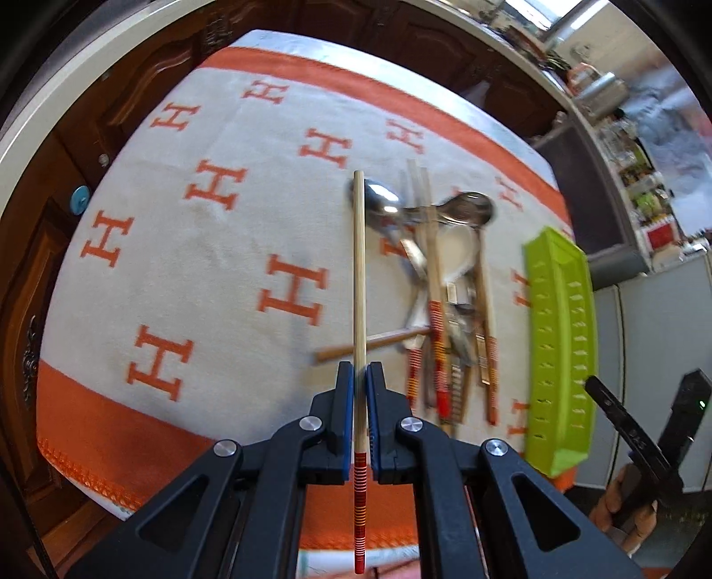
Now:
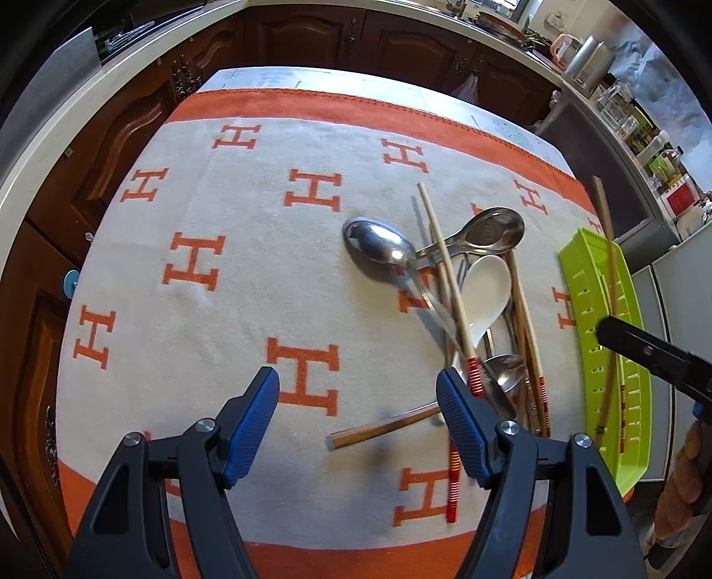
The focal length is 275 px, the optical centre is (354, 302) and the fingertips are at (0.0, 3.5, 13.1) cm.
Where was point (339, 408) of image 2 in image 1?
[321, 319]
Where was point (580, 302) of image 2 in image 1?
[537, 288]
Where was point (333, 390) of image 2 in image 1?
[318, 304]
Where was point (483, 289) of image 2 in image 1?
[450, 250]
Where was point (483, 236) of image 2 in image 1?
[458, 212]
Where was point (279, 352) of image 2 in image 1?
[278, 267]
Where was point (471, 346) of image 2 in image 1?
[435, 292]
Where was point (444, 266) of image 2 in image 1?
[421, 227]
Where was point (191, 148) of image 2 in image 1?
[222, 94]
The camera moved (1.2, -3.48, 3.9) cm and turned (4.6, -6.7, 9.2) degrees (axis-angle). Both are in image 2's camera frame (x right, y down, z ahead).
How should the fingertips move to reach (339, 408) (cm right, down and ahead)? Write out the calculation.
Same point in image 1: (321, 319)
Lens distortion: too large to triangulate
Estimated depth ≈ 16.2 cm
Right of the camera ≈ -0.9 cm
Down from the camera ≈ 6.6 cm
From the fingertips = (right, down, depth) − fingertips = (-0.9, 6.6, 16.2) − (0.0, 3.5, 13.1) = (-0.9, 3.1, 3.1) cm
Between the fingers? no
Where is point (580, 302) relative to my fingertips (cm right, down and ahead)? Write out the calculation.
Same point in image 1: (537, 288)
Lens distortion: too large to triangulate
Estimated depth ≈ 21.7 cm
Right of the camera ≈ 24.0 cm
Down from the camera ≈ 0.0 cm
From the fingertips = (right, down, depth) − fingertips = (24.0, 0.0, 21.7) − (0.0, 3.5, 13.1) = (24.0, -3.5, 8.6) cm
Between the fingers? no
